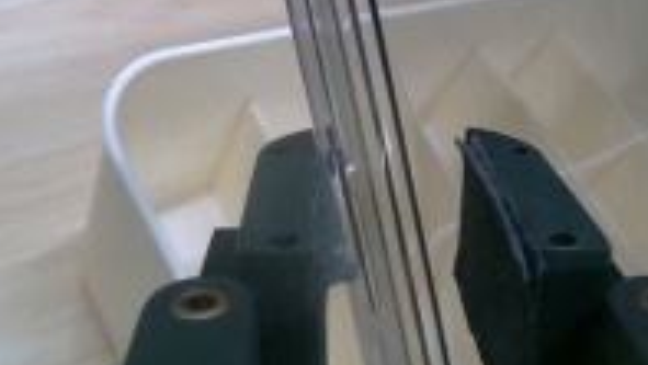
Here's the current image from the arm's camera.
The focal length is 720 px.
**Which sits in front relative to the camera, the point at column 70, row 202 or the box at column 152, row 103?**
box at column 152, row 103

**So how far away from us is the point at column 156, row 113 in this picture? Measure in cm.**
20.1

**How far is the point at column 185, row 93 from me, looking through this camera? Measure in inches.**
8.0

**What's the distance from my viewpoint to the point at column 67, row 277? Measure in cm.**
22.3

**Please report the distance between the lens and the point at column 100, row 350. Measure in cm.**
21.7

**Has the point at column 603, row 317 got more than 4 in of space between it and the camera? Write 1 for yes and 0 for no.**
0

